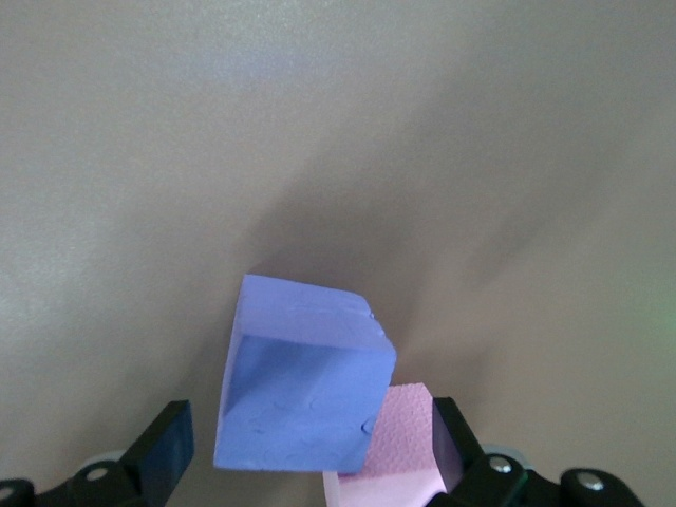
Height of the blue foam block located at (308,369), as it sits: 6 centimetres.
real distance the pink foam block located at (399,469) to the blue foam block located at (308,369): 7 centimetres.
